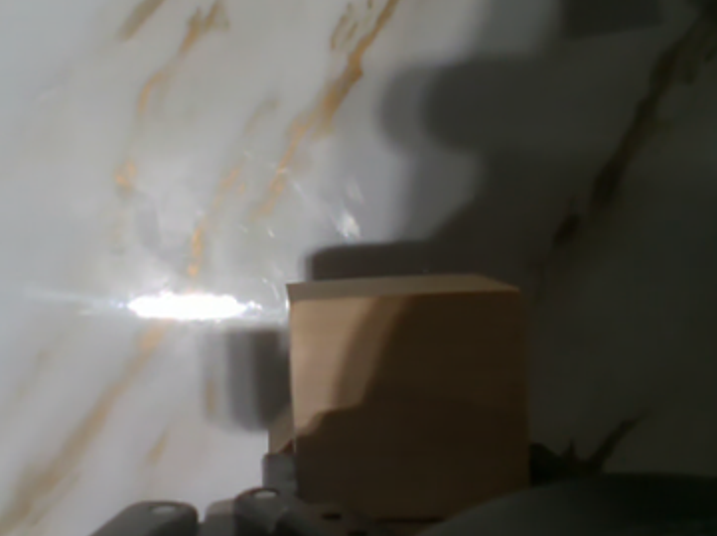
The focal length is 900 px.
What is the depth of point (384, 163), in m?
0.28
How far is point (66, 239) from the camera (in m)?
0.29
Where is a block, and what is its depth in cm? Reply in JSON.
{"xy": [406, 427], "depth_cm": 19.3}
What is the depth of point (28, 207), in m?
0.29
